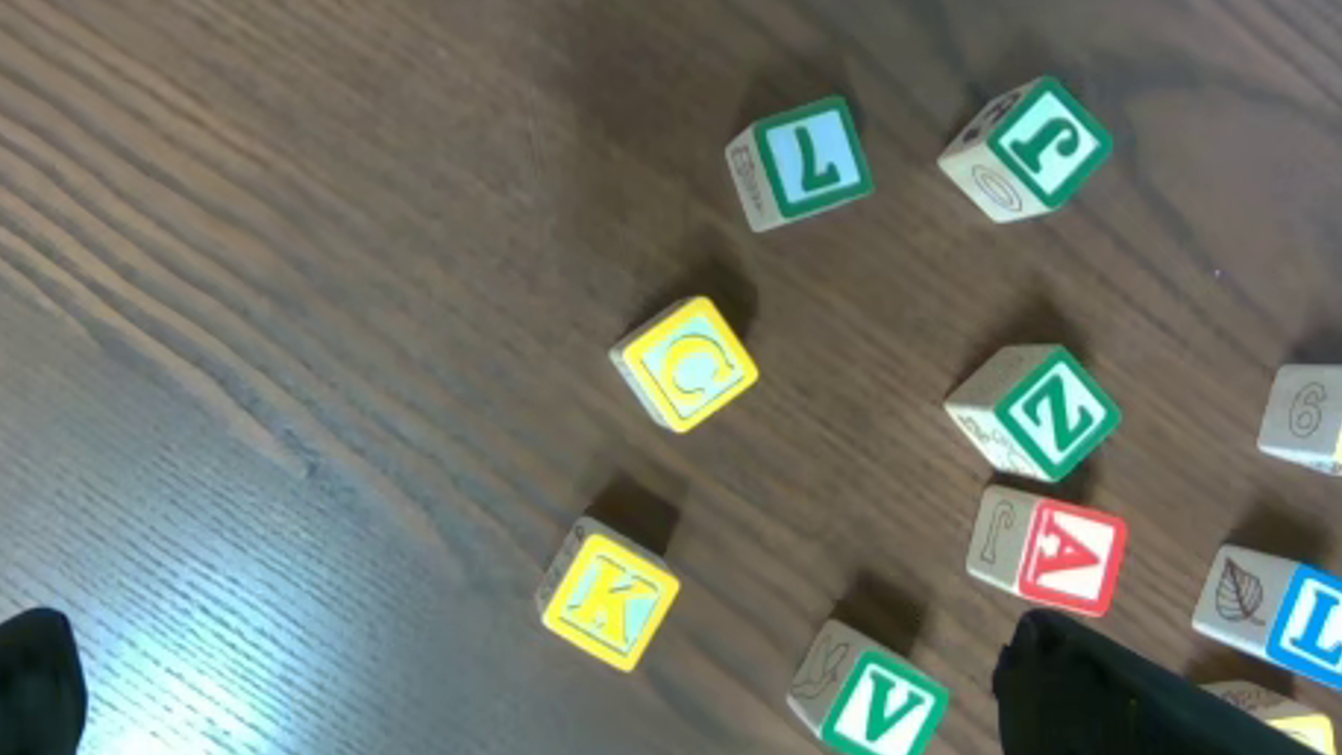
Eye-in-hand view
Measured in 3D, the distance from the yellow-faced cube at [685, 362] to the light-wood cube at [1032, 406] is 4in.
